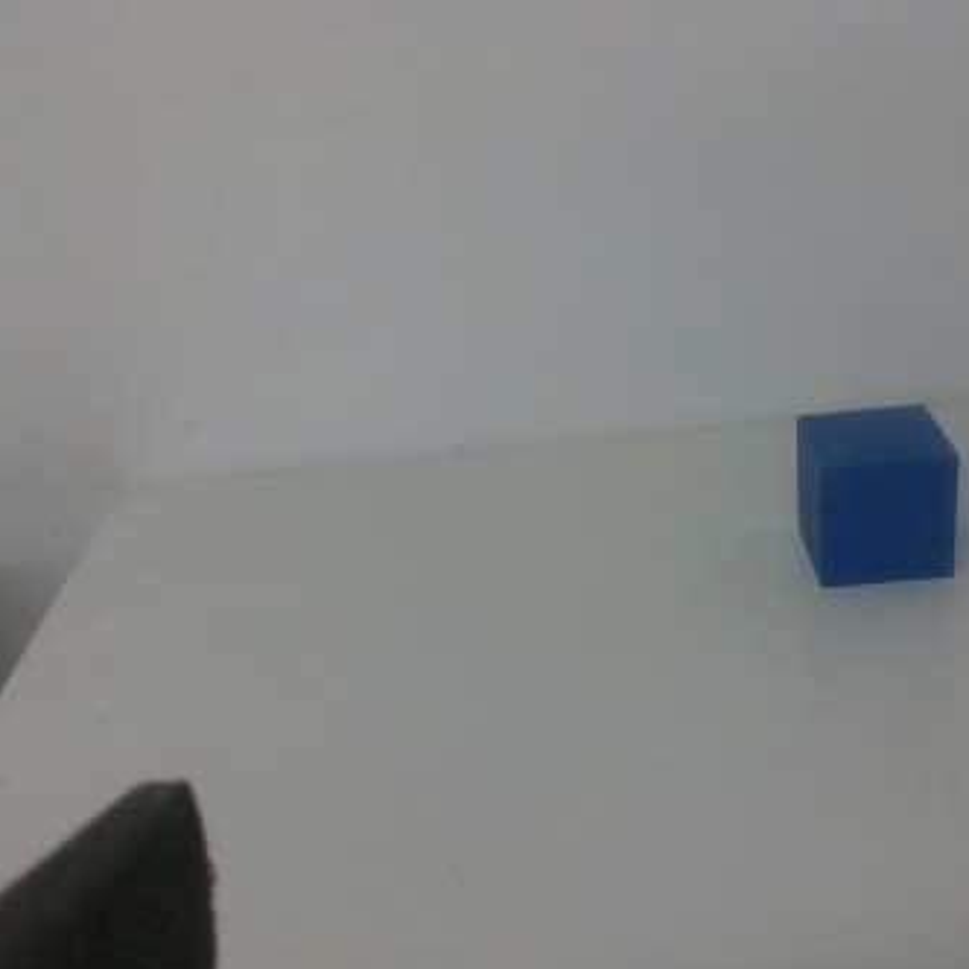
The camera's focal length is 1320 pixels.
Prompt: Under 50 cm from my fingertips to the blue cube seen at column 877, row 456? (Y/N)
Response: Y

